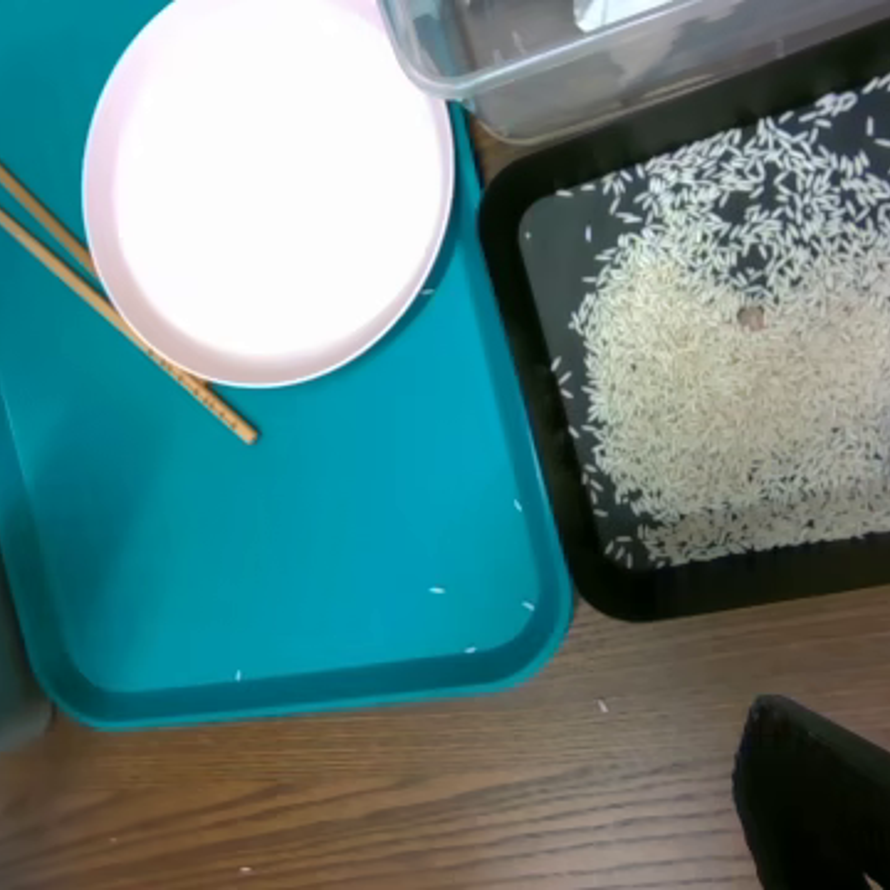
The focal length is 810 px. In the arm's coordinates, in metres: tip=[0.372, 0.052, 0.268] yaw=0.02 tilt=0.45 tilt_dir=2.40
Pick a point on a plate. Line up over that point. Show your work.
Plate: pixel (265, 250)
Spot straight below the gripper: (554, 452)
Offset right in the picture ≈ -0.138 m
Offset up in the picture ≈ 0.089 m
Picture right, in the arm's axes = (cos(yaw), sin(yaw)) = (cos(0.02), sin(0.02)) = (1.000, 0.020)
Picture up, in the arm's axes = (-sin(yaw), cos(yaw)) = (-0.020, 1.000)
Move = offset right × picture right + offset up × picture up = -0.138 × (1.000, 0.020) + 0.089 × (-0.020, 1.000) = (-0.140, 0.086) m
New position = tip + move = (0.372, 0.052) + (-0.140, 0.086) = (0.232, 0.138) m
Length of the move = √((-0.140)² + 0.086²) = 0.164 m
Lined up before moving (within 0.02 m)? 0.164 ≥ 0.02, so no
